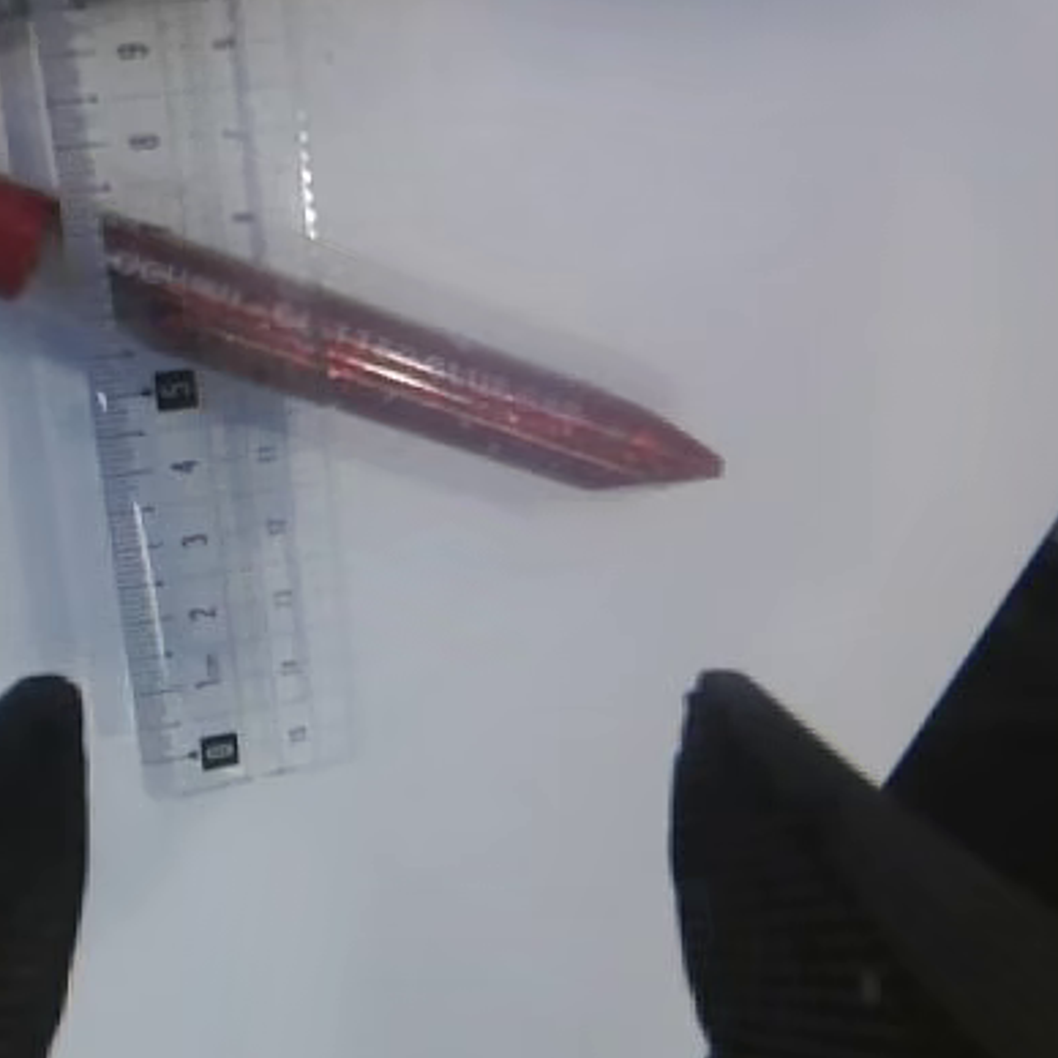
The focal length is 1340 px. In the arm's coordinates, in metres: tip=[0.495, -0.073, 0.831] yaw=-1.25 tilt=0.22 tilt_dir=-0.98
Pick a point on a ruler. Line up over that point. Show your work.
Ruler: at (181, 489)
Spot straight below the gripper: (272, 499)
Offset right in the image ≈ -0.013 m
Offset up in the image ≈ 0.002 m
Image right, in the arm's axes = (cos(yaw), sin(yaw)) = (cos(-1.25), sin(-1.25)) = (0.315, -0.949)
Image up, in the arm's axes = (-sin(yaw), cos(yaw)) = (0.949, 0.315)
Move = offset right × image right + offset up × image up = -0.013 × (0.315, -0.949) + 0.002 × (0.949, 0.315) = (-0.002, 0.013) m
Goal = tip + move = (0.495, -0.073) + (-0.002, 0.013) = (0.493, -0.060) m
Distance to move = √((-0.002)² + 0.013²) = 0.013 m
Lined up before the move (within 0.02 m)? 0.013 < 0.02, so yes
